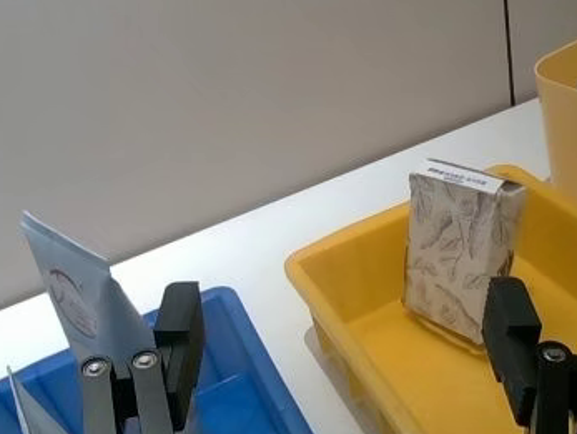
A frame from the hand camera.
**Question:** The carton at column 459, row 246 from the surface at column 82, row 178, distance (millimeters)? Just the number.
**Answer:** 328

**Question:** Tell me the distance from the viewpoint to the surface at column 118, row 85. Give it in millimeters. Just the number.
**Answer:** 538

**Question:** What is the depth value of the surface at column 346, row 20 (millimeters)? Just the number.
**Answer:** 601

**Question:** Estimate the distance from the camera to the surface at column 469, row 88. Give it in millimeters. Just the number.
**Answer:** 703

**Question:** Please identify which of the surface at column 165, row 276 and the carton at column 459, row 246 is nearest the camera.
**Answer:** carton at column 459, row 246

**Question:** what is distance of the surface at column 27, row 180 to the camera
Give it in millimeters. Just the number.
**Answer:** 538

